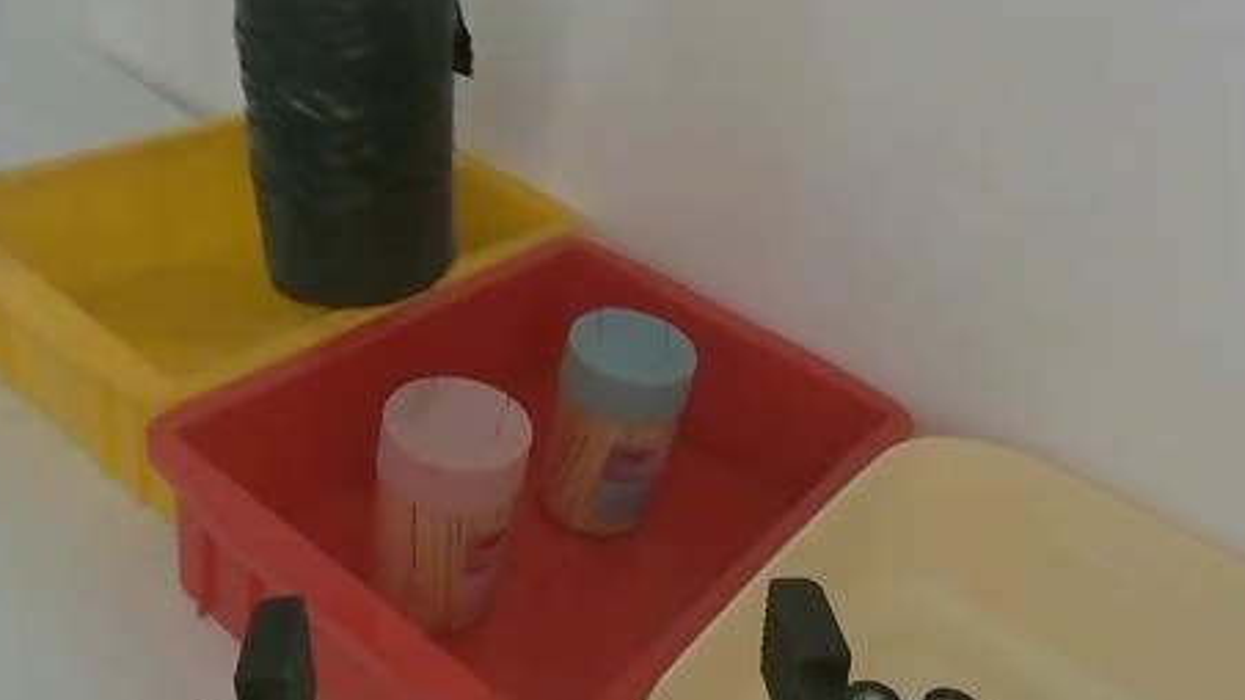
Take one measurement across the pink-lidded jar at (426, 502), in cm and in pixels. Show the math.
Actual span ≈ 4.2 cm
Edge pixels: (382, 495), (510, 515)
Span in pixels = √((510 − 382)² + (515 − 495)²) = 130 px
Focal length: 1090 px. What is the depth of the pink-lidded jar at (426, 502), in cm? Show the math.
Depth = focal length × actual span / span in pixels = 1090 × 4.2 / 130 = 35.2 cm
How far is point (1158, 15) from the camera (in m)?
0.341
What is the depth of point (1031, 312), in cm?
40.4
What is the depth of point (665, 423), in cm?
40.6
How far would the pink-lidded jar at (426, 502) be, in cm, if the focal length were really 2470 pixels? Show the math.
Depth = focal length × actual span / span in pixels = 2470 × 4.2 / 130 = 79.8 cm
